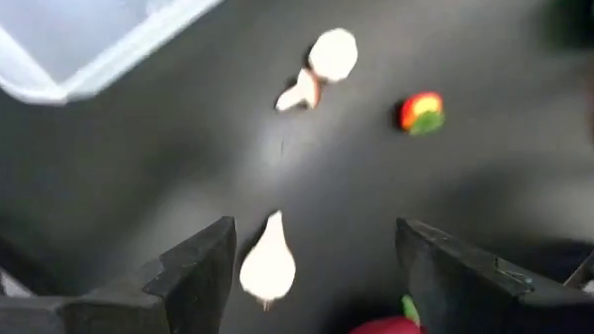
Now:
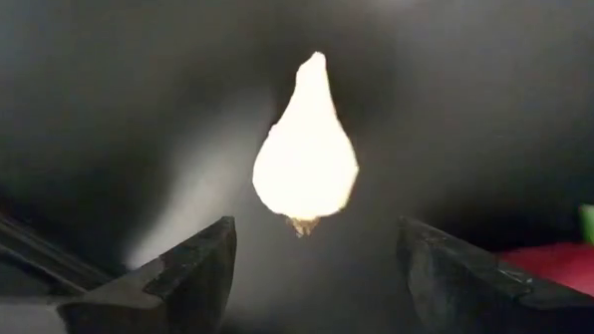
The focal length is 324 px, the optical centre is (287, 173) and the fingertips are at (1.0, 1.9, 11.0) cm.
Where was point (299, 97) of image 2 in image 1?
[268, 232]
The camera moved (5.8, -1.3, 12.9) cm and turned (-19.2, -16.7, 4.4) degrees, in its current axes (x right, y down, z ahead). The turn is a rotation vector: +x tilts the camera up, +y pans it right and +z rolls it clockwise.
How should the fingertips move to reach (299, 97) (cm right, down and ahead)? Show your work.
In image 1: (268, 232)
Lens distortion: small
Corrected for the turn = (268, 232) rotated by (19.2, 16.7, -4.4) degrees = (365, 119)
Shift in x = 365 - 299 = 66 px
Pixels from centre = 365 - 287 = 78 px
Depth = (focal length * move right - pixels from centre * move ahead) / shift = (324 * 5.8 - 78 * 12.9) / 66 = (1879.2 - 1006.2) / 66 = 873 / 66 = 13.2 cm
Right of the camera = (x - centre x) * depth / focal length = (299 - 287) * 13.2 / 324 = 0.5 cm
Down from the camera = (y - centre y) * depth / focal length = (97 - 173) * 13.2 / 324 = -3.1 cm
From the fingertips = (right, down, depth) - fingertips = (0.5, -3.1, 13.2) - (1.0, 1.9, 11.0) = (-0.5, -5.0, 2.2) cm
Is that point where the fingertips would close? no
